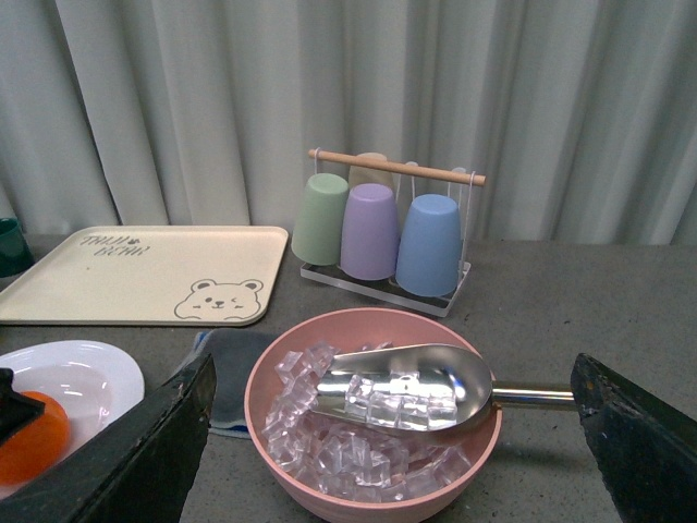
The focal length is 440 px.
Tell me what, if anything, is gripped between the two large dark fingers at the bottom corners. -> nothing, they are wide open
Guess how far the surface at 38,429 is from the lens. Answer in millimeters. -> 365 millimetres
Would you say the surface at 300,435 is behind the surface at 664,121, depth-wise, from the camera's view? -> no
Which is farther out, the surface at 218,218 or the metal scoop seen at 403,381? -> the surface at 218,218
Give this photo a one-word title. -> Ice
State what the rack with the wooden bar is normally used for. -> holding cups upside down
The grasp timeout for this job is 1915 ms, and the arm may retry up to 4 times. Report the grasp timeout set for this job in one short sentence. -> The grasp timeout is 1915 ms.
